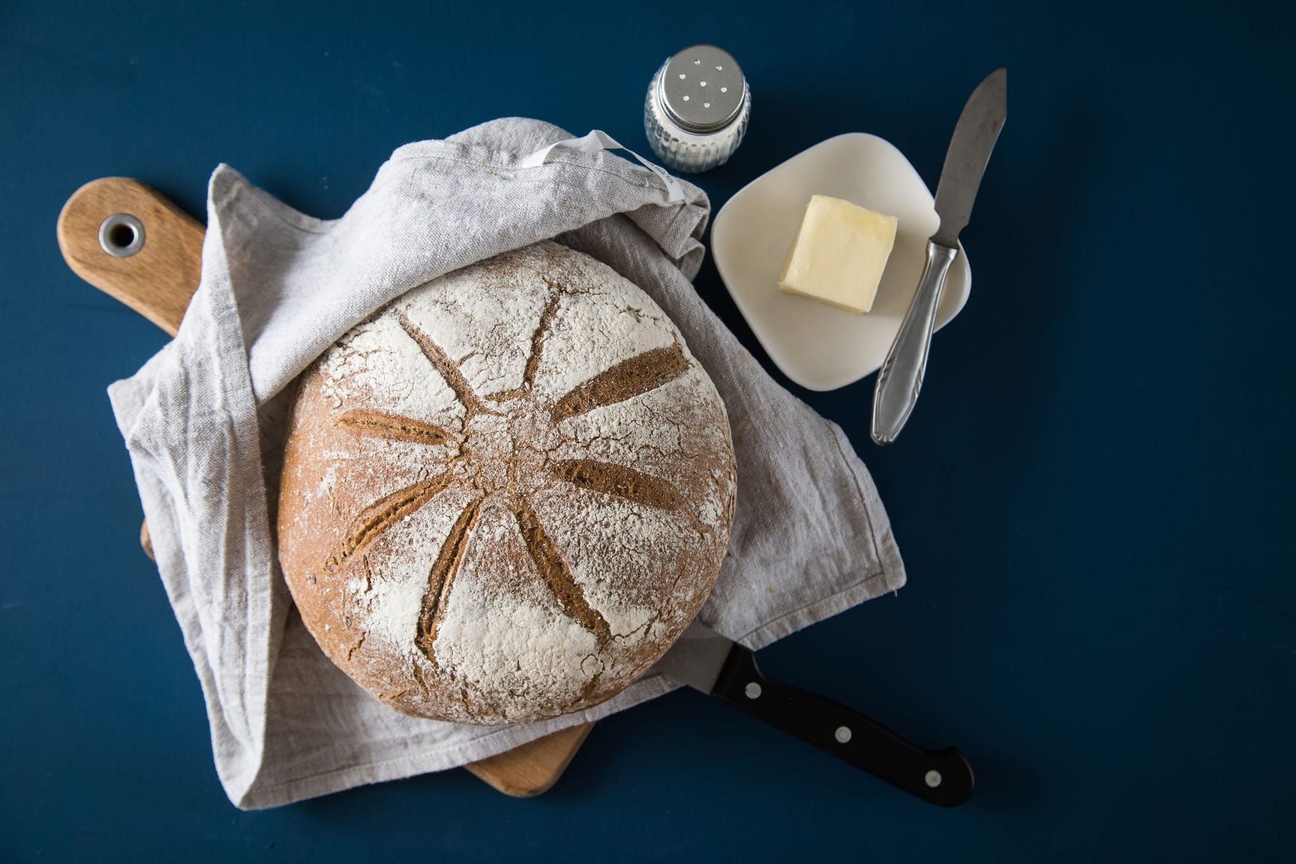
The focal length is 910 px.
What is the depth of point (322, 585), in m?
0.394
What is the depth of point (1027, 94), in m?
0.539
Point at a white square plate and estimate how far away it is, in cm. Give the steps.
Position in the image: (774, 233)
Opposite edges: (797, 381), (862, 132)
Size in the image = √((862 − 797)² + (381 − 132)²) = 257 px
Real size ≈ 14.2 cm
Depth = focal length × real size ÷ size in the image = 910 × 14.2 ÷ 257 = 50.3 cm
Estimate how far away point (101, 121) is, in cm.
52.7
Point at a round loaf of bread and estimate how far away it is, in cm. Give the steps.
Position in the image: (504, 491)
Opposite edges: (372, 693), (636, 289)
Size in the image = √((636 − 372)² + (693 − 289)²) = 483 px
Real size ≈ 20.8 cm
Depth = focal length × real size ÷ size in the image = 910 × 20.8 ÷ 483 = 39.2 cm
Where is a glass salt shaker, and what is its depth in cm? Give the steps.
Position in the image: (696, 109)
Opposite edges: (680, 171), (714, 46)
Size in the image = √((714 − 680)² + (171 − 46)²) = 130 px
Real size ≈ 6.7 cm
Depth = focal length × real size ÷ size in the image = 910 × 6.7 ÷ 130 = 46.9 cm
